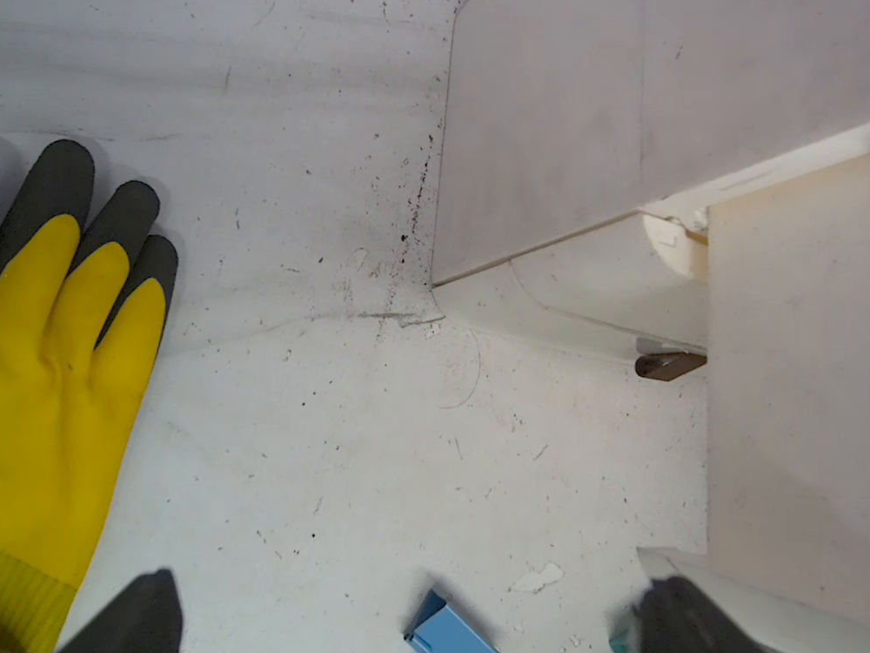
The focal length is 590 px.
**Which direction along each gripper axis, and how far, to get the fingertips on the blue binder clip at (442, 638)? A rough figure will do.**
right 1 cm / down 19 cm / forward 12 cm

